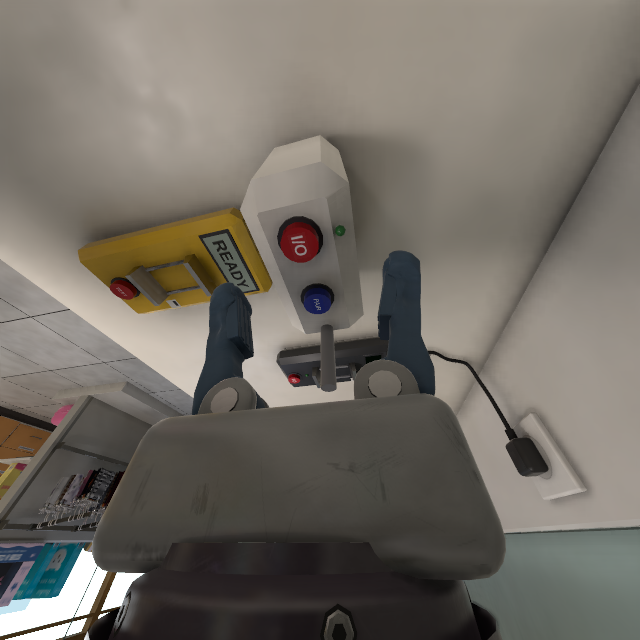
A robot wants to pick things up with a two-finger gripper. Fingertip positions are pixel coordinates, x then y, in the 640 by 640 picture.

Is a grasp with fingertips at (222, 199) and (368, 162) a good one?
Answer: No

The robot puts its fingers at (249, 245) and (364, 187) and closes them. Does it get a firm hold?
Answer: Yes

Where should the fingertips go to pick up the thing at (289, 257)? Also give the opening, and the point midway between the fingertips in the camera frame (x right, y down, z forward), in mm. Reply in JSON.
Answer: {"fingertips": [[256, 267], [372, 244]], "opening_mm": 83, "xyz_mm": [-5, -44, 156]}

